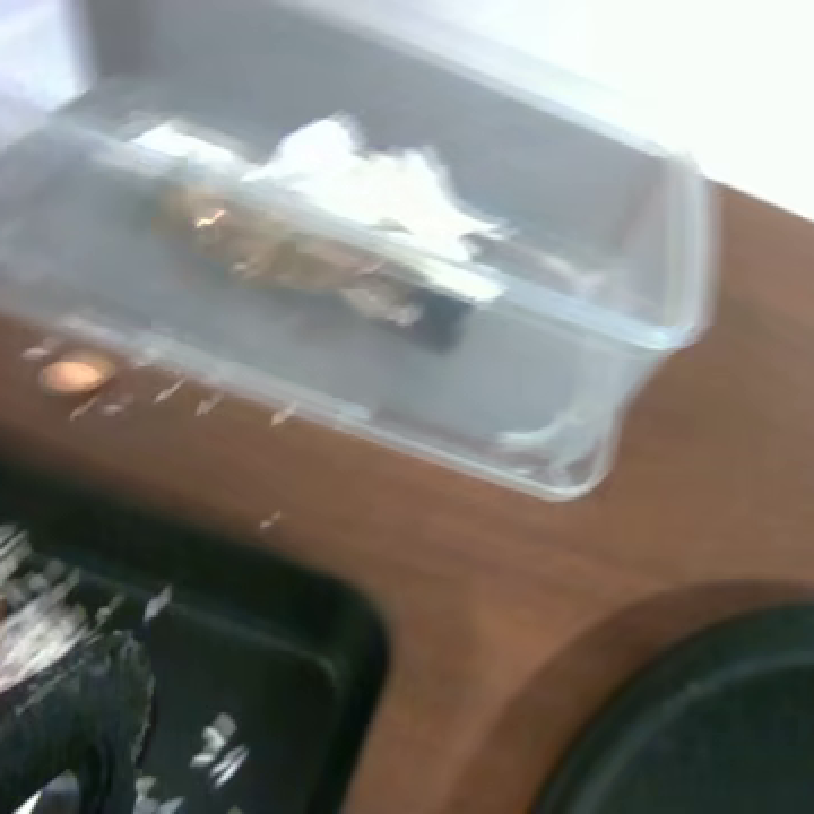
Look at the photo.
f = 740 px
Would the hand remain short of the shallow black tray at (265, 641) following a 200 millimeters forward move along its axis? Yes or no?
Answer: No
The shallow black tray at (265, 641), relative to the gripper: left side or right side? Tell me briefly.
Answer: It's left for the shallow black tray at (265, 641).
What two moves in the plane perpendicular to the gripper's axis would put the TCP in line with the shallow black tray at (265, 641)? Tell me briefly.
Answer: Move 86 millimeters left and 111 millimeters down.
